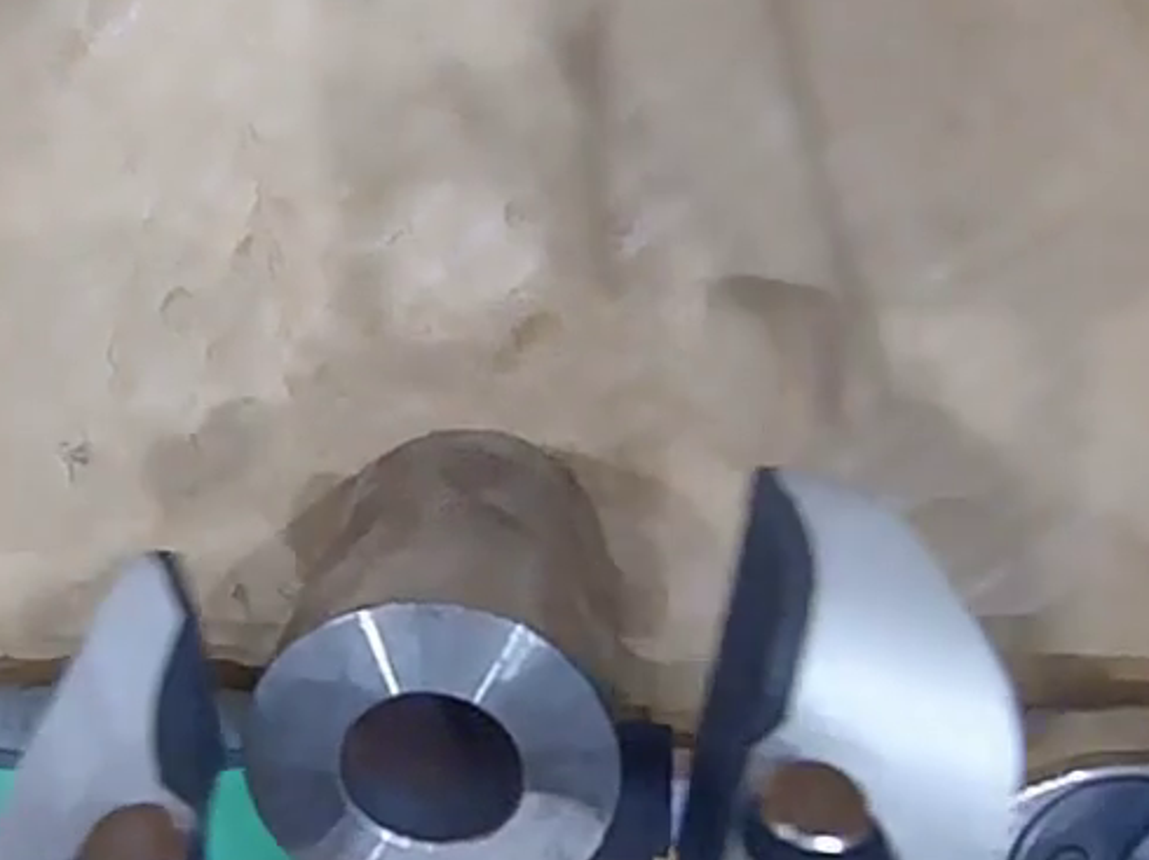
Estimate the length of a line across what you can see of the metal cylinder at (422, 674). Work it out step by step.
Real size ~ 3.0 cm
Endpoints: (266, 674), (601, 674)
Size in the image = 601 - 266 = 335 px
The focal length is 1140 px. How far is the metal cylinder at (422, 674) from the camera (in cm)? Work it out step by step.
Depth = focal length * real size / size in the image = 1140 * 3.0 / 335 = 10.2 cm
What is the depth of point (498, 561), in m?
0.111
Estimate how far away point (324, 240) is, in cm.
14.4
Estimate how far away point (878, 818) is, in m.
0.088
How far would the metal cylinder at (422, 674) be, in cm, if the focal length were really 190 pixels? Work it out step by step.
Depth = focal length * real size / size in the image = 190 * 3.0 / 335 = 1.7 cm
